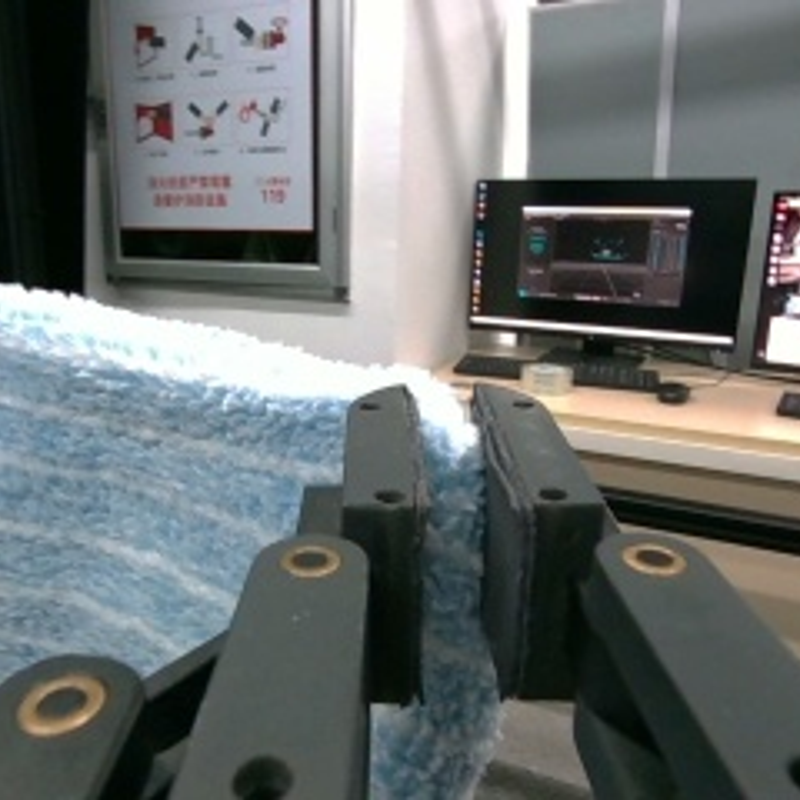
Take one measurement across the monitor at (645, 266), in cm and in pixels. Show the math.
Physical span: about 60.1 cm
Endpoints: (471, 269), (744, 265)
Span in pixels = sqrt((744 - 471)^2 + (269 - 265)^2) = 273 px
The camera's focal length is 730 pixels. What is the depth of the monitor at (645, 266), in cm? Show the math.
Depth = focal length * physical span / span in pixels = 730 * 60.1 / 273 = 160.7 cm
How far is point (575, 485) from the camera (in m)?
0.080
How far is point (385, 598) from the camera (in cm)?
7.6
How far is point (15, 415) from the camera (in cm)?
15.5
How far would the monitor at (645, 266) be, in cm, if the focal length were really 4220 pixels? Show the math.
Depth = focal length * physical span / span in pixels = 4220 * 60.1 / 273 = 929.0 cm
